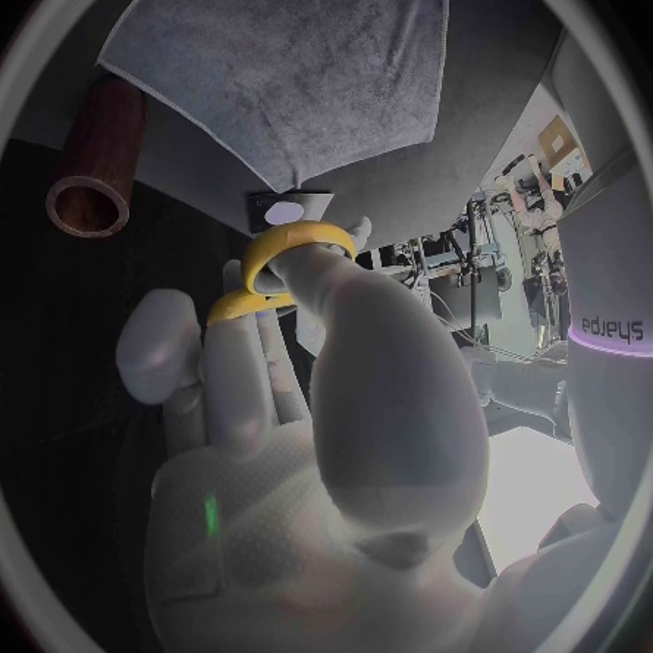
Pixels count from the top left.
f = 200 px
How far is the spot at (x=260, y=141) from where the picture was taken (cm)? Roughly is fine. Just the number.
21

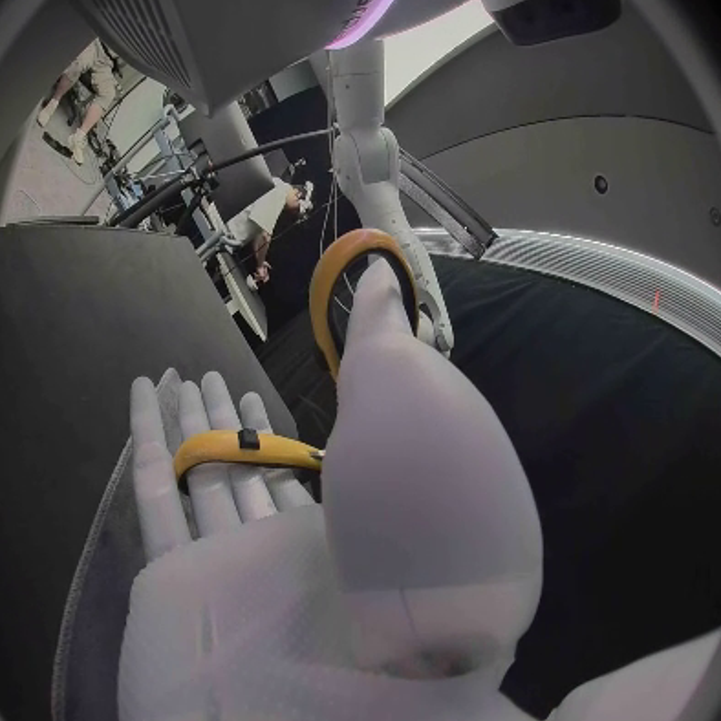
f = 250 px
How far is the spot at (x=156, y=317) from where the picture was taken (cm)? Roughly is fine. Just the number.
25

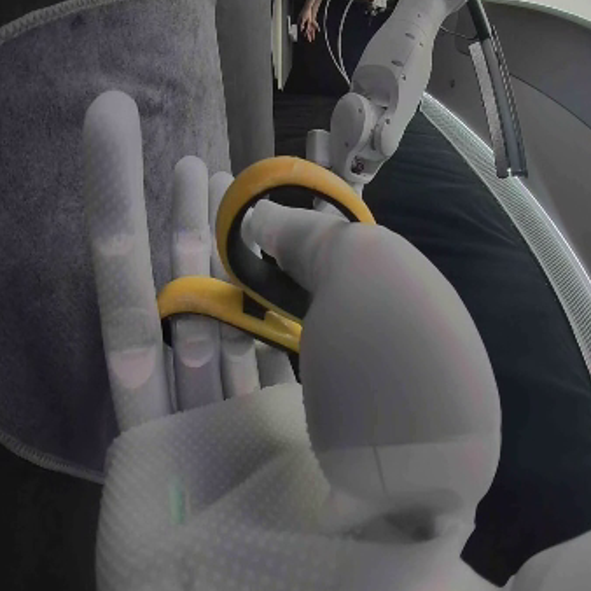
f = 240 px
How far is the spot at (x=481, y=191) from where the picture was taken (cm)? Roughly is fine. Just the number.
130

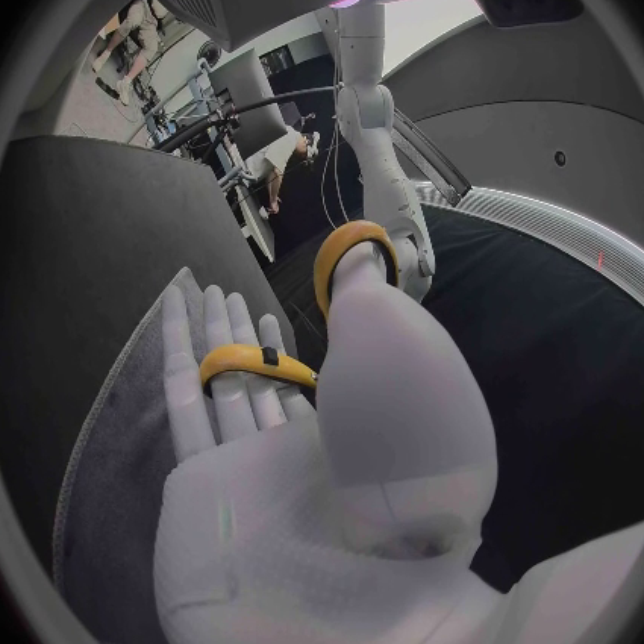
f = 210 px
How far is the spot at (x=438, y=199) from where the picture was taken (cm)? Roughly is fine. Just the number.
154

